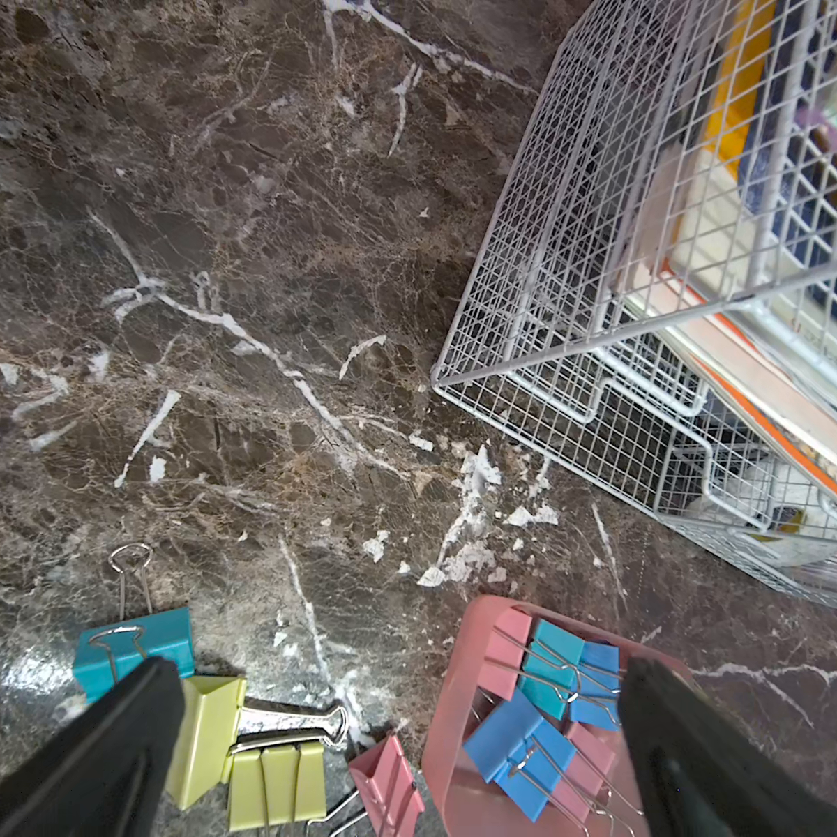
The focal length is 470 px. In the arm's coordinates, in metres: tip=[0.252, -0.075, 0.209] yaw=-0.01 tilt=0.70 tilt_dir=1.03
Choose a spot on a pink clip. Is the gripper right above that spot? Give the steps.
Pink clip: pixel (380, 771)
Going straight down, the gripper lands at: (270, 549)
Error right in the picture ≈ 0.065 m
Error up in the picture ≈ -0.120 m
Picture right, in the arm's axes = (cos(yaw), sin(yaw)) = (cos(-0.01), sin(-0.01)) = (1.000, -0.010)
Picture up, in the arm's axes = (-sin(yaw), cos(yaw)) = (0.010, 1.000)
Move = error right × picture right + error up × picture up = 0.065 × (1.000, -0.010) + (-0.120) × (0.010, 1.000) = (0.064, -0.121) m
Goal = tip + move = (0.252, -0.075) + (0.064, -0.121) = (0.316, -0.196) m
Distance to move = √(0.064² + (-0.121)²) = 0.137 m
Lined up (within 0.02 m)? 0.137 ≥ 0.02, so no
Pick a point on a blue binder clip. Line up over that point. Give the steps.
Blue binder clip: pixel (115, 646)
Going straight down, the gripper lands at: (270, 549)
Error right in the picture ≈ -0.074 m
Error up in the picture ≈ -0.037 m
Picture right, in the arm's axes = (cos(yaw), sin(yaw)) = (cos(-0.01), sin(-0.01)) = (1.000, -0.010)
Picture up, in the arm's axes = (-sin(yaw), cos(yaw)) = (0.010, 1.000)
Move = error right × picture right + error up × picture up = -0.074 × (1.000, -0.010) + (-0.037) × (0.010, 1.000) = (-0.074, -0.036) m
Goal = tip + move = (0.252, -0.075) + (-0.074, -0.036) = (0.178, -0.111) m
Distance to move = √((-0.074)² + (-0.036)²) = 0.082 m
Lined up before the move (within 0.02 m)? 0.082 ≥ 0.02, so no
